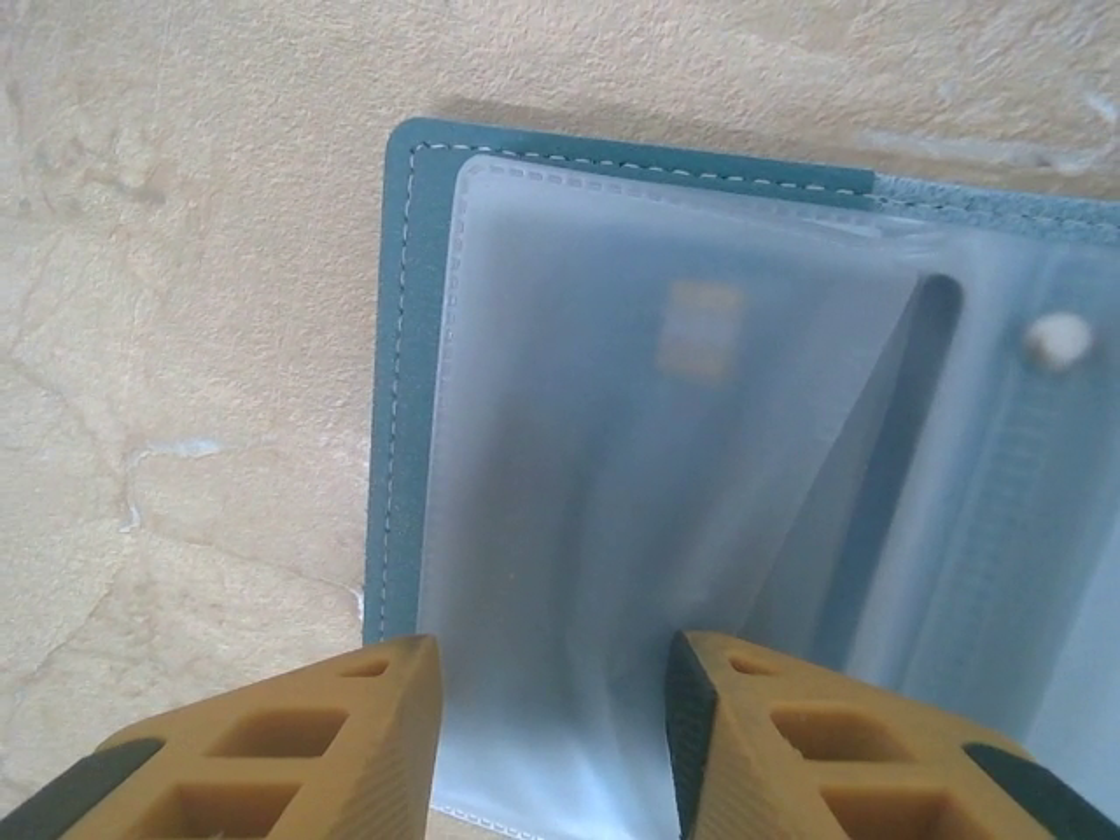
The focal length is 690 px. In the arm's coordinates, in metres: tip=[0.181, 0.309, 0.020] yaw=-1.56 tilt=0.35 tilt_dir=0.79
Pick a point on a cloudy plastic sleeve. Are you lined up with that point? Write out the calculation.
Cloudy plastic sleeve: pixel (580, 438)
Going straight down, the gripper lands at: (567, 651)
Offset right in the image ≈ 0.002 m
Offset up in the image ≈ 0.032 m
Image right, in the arm's axes = (cos(yaw), sin(yaw)) = (cos(-1.56), sin(-1.56)) = (0.011, -1.000)
Image up, in the arm's axes = (-sin(yaw), cos(yaw)) = (1.000, 0.011)
Move = offset right * image right + offset up * image up = 0.002 * (0.011, -1.000) + 0.032 * (1.000, 0.011) = (0.032, -0.002) m
New position = tip + move = (0.181, 0.309) + (0.032, -0.002) = (0.213, 0.307) m
Distance to move = sqrt(0.032^2 + (-0.002)^2) = 0.032 m
Lined up (within 0.02 m)? 0.032 >= 0.02, so no
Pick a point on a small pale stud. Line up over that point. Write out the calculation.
Small pale stud: pixel (1054, 340)
Going straight down, the gripper lands at: (567, 651)
Offset right in the image ≈ 0.055 m
Offset up in the image ≈ 0.045 m
Image right, in the arm's axes = (cos(yaw), sin(yaw)) = (cos(-1.56), sin(-1.56)) = (0.011, -1.000)
Image up, in the arm's axes = (-sin(yaw), cos(yaw)) = (1.000, 0.011)
Move = offset right * image right + offset up * image up = 0.055 * (0.011, -1.000) + 0.045 * (1.000, 0.011) = (0.046, -0.055) m
New position = tip + move = (0.181, 0.309) + (0.046, -0.055) = (0.227, 0.254) m
Distance to move = sqrt(0.046^2 + (-0.055)^2) = 0.072 m
Lined up already (within 0.02 m)? 0.072 >= 0.02, so no
